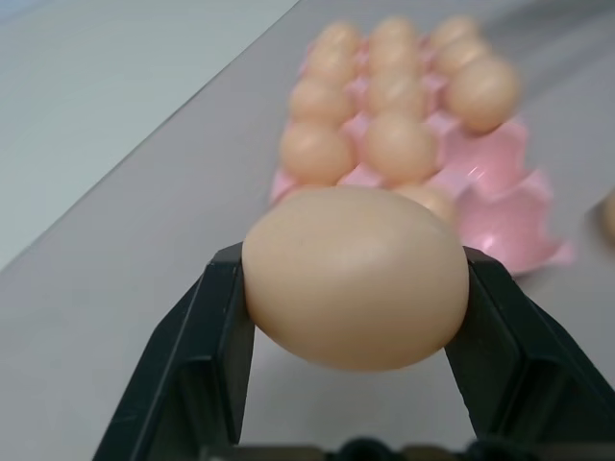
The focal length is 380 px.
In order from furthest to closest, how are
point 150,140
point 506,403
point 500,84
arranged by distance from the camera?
point 150,140 > point 500,84 > point 506,403

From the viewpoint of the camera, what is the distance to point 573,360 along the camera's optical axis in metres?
0.062

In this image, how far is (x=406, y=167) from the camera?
189 millimetres

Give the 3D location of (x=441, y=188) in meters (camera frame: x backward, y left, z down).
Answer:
(-0.175, -0.062, -0.020)

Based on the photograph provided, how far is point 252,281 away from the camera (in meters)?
0.076

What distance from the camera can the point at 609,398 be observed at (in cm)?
5.8

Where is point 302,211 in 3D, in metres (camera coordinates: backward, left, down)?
(-0.078, 0.001, -0.004)

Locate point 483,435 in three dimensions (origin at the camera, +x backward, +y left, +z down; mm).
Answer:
(-70, -33, 38)

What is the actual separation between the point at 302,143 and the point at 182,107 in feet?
0.525

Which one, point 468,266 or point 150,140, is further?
point 150,140

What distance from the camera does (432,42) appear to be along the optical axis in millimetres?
285

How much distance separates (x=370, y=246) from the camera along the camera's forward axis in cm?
7.0

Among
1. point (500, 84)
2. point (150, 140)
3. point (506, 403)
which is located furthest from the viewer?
point (150, 140)

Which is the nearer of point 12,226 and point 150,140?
point 12,226

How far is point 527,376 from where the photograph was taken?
6.3 cm

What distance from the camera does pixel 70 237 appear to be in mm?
219

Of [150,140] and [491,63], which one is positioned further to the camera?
[150,140]

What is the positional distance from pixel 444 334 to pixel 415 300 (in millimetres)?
11

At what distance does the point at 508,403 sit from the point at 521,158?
17.4cm

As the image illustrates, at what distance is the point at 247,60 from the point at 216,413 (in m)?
0.348

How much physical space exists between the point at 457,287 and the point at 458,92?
0.566ft

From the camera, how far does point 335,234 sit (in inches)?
2.83

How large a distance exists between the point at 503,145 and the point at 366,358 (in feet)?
0.602
